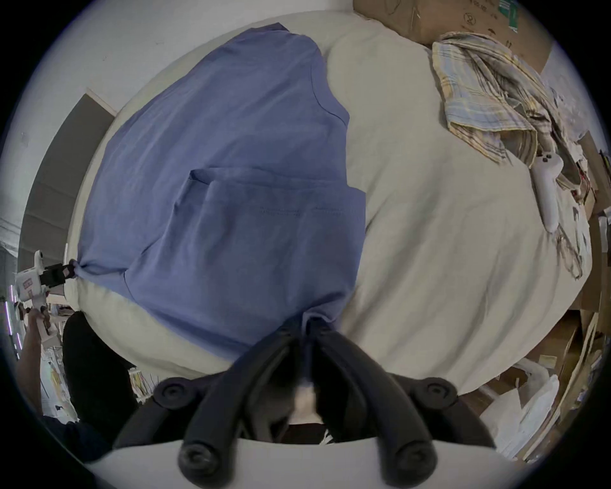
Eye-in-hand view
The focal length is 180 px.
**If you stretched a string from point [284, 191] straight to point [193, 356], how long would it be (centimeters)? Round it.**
About 19cm.

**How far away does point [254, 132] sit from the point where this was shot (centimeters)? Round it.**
About 14cm.

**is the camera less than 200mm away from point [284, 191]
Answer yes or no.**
Yes.

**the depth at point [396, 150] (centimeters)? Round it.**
About 13cm.

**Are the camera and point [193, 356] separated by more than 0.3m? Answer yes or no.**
No.

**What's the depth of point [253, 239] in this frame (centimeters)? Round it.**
About 13cm.

